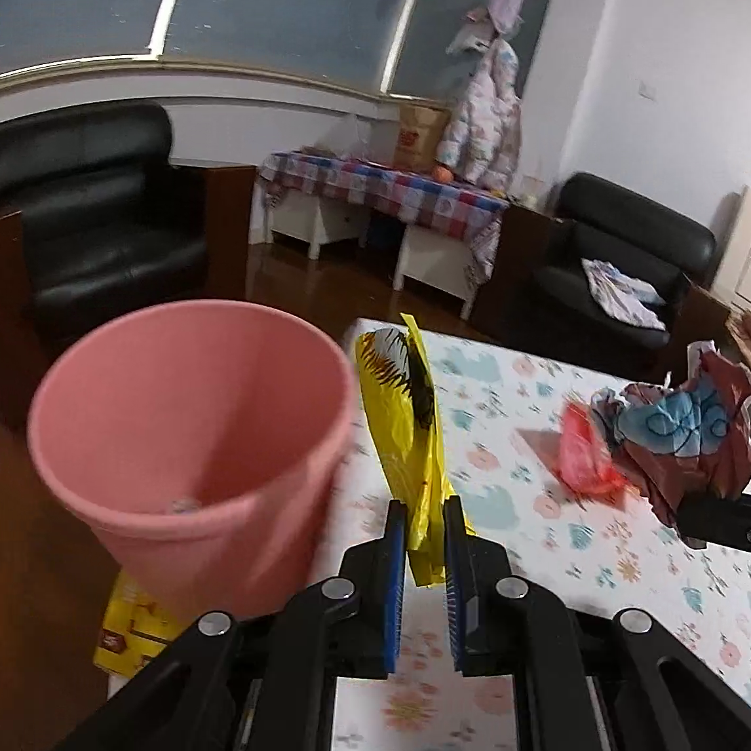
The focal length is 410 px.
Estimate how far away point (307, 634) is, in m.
0.065
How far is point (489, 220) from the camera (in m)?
1.391
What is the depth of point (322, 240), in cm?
189.4
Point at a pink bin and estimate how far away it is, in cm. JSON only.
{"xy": [191, 428], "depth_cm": 33.6}
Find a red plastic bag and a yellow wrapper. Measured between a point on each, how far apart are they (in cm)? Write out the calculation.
Red plastic bag: pixel (587, 470), depth ≈ 28.2 cm
Yellow wrapper: pixel (398, 393), depth ≈ 13.1 cm
Gap in the image plane ≈ 14.0 cm
Depth gap = 28.2 - 13.1 = 15.1 cm
Total distance = √(gap in the image plane² + depth gap²) = √(14.0² + 15.1²) = 20.6 cm
